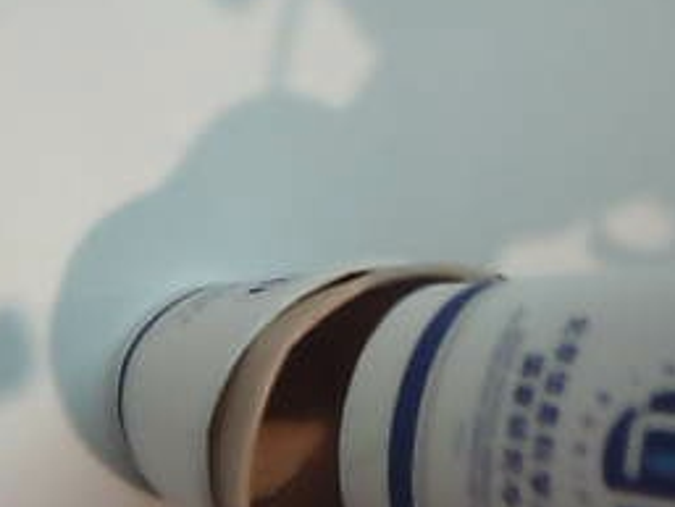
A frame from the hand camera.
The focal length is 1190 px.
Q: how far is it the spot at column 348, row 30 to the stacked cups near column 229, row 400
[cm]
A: Around 14.0 cm.
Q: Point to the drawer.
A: Drawer not found.
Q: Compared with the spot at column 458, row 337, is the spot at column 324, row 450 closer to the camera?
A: No.
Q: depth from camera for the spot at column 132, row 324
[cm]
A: Around 29.4 cm.
